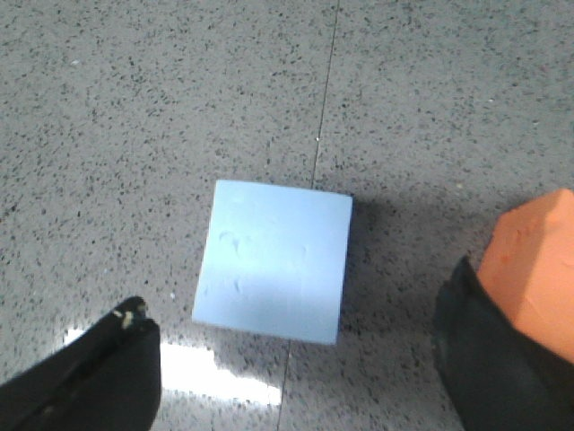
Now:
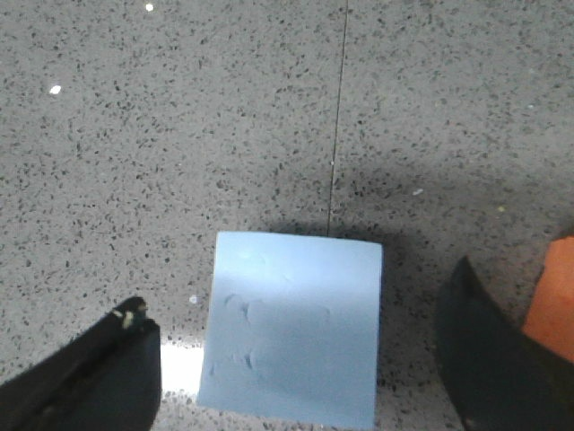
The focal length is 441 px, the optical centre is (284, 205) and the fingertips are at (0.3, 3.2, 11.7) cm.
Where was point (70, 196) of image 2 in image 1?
[84, 154]
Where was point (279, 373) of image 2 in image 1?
[261, 296]
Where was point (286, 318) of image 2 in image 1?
[270, 253]
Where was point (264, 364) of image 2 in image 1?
[249, 288]
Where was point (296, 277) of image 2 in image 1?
[280, 221]
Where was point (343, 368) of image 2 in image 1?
[314, 293]
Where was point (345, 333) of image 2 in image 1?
[318, 267]
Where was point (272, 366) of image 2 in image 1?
[255, 290]
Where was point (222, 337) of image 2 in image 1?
[216, 265]
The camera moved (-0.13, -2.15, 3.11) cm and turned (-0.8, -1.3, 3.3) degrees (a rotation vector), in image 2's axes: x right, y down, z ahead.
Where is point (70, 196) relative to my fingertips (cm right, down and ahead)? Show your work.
Same point in image 1: (84, 154)
Lens distortion: small
Without the rotation = (84, 154) rotated by (0.8, 1.3, -3.3) degrees = (93, 160)
Parallax in y = 160 - 196 = -36 px
Pixels from centre = 160 - 205 = -45 px
Depth = (focal length · move down - pixels from centre · move ahead) / parallax = (441 · (-2.15) - (-45) · 3.11) / (-36) = (-948.15 - (-139.95)) / (-36) = -808.2 / (-36) = 22.5 cm
Right of the camera = (x - centre x) · depth / focal length = (70 - 284) · 22.5 / 441 = -10.9 cm
Down from the camera = (y - centre y) · depth / focal length = (196 - 205) · 22.5 / 441 = -0.5 cm
Offset = (right, down, depth) - fingertips = (-10.9, -0.5, 22.5) - (0.3, 3.2, 11.7) = (-11.2, -3.7, 10.8) cm
Between the fingers? no
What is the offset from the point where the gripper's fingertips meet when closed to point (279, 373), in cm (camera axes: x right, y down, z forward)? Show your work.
Same point in image 1: (261, 296)
Lens distortion: small
Without the rotation = (261, 296) rotated by (0.8, 1.3, -3.3) degrees = (276, 290)
Parallax in y = 290 - 373 = -83 px
Pixels from centre = 290 - 205 = 85 px
Depth = (focal length · move down - pixels from centre · move ahead) / parallax = (441 · (-2.15) - 85 · 3.11) / (-83) = (-948.15 - 264.35) / (-83) = -1212.5 / (-83) = 14.6 cm
Right of the camera = (x - centre x) · depth / focal length = (279 - 284) · 14.6 / 441 = -0.2 cm
Down from the camera = (y - centre y) · depth / focal length = (373 - 205) · 14.6 / 441 = 5.6 cm
Offset = (right, down, depth) - fingertips = (-0.2, 5.6, 14.6) - (0.3, 3.2, 11.7) = (-0.5, 2.4, 2.9) cm
Between the fingers? no
